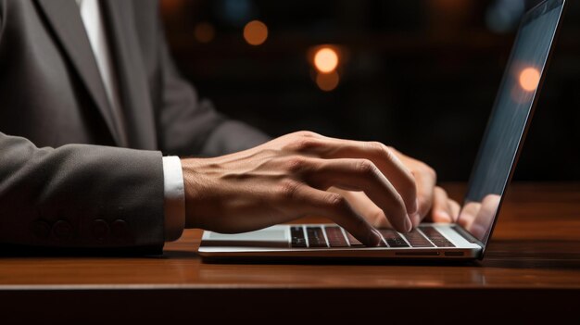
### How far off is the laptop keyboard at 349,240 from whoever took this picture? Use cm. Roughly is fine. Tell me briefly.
Estimated at 79 centimeters.

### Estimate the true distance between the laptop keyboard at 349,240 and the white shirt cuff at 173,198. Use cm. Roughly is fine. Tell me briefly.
Best guess: 13 centimeters.

